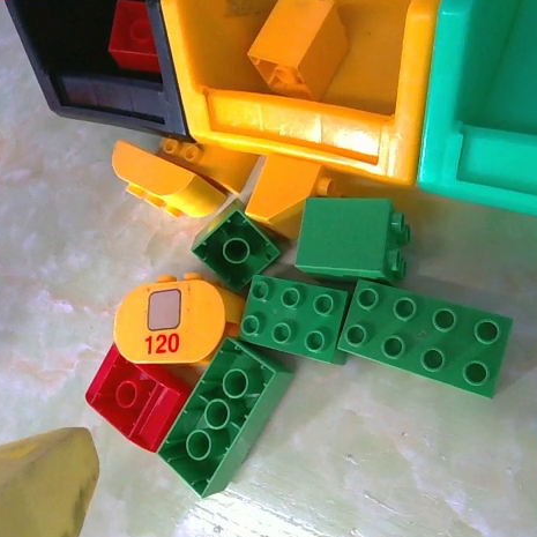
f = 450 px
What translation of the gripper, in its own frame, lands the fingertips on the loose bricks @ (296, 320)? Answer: left: 0.8 cm, down: 3.2 cm, forward: 10.2 cm
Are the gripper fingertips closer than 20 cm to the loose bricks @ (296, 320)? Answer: yes
